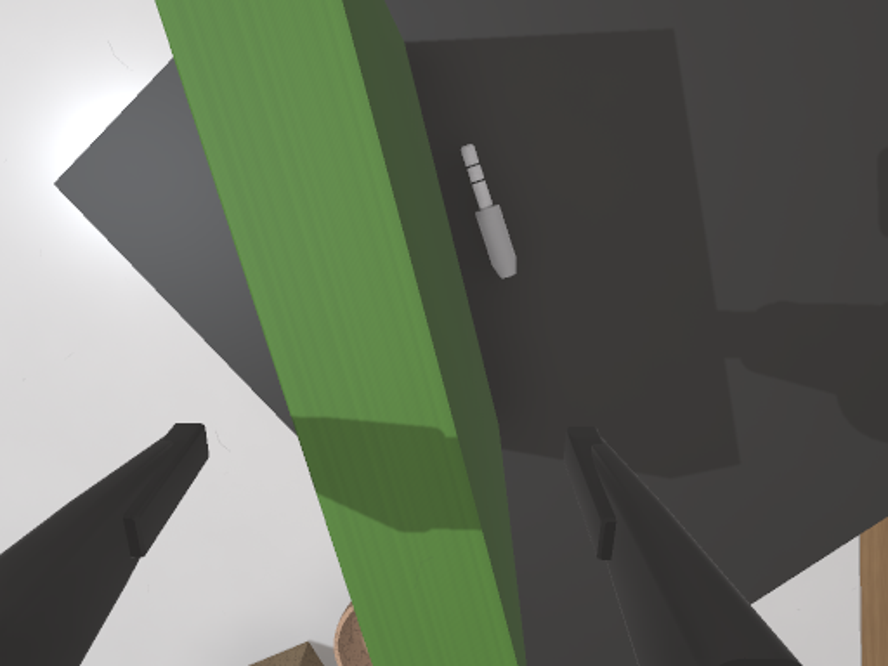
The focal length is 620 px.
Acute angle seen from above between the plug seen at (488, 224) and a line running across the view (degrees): 71
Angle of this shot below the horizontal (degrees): 76
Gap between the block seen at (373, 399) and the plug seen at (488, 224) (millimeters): 13
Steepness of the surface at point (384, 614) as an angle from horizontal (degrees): 0
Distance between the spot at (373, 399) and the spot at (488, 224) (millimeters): 176
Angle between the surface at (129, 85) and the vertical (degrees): 89
